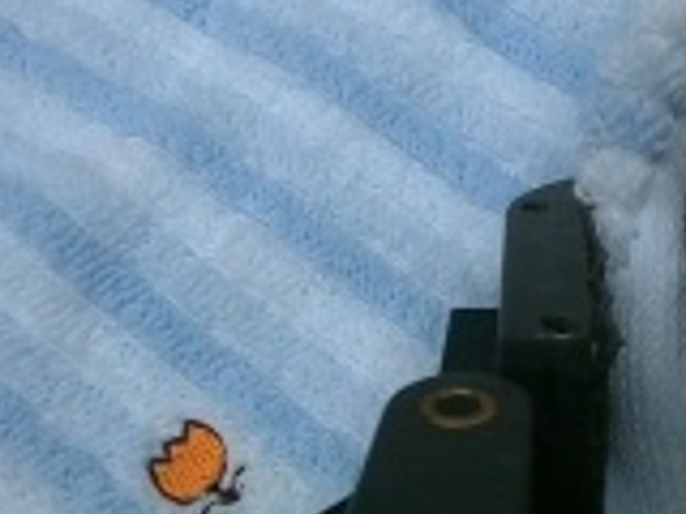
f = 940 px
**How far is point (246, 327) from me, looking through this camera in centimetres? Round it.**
Around 10 cm

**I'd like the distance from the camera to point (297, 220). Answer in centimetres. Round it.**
Around 10 cm

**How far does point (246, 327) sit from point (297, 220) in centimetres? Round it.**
Around 1 cm

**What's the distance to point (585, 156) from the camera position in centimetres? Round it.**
Around 9 cm

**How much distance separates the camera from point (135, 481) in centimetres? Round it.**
Around 9 cm

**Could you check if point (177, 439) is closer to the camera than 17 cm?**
Yes

